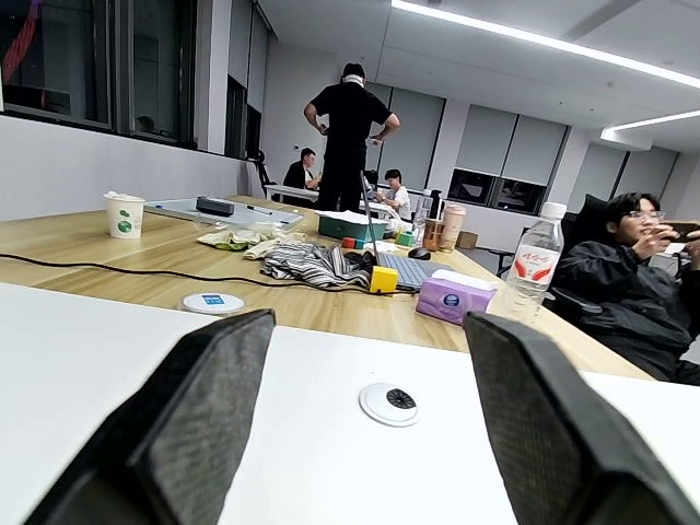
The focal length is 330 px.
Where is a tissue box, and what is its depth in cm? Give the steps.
Position in the image: (445, 300)
Edge pixels: (419, 296), (486, 309)
Size in pixels = sqrt((486 - 419)^2 + (309 - 296)^2) = 68 px
Real size: about 11.2 cm
Depth = focal length * real size / size in pixels = 330 * 11.2 / 68 = 54.4 cm
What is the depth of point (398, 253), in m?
1.038
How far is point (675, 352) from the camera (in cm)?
97.2
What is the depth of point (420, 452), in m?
0.253
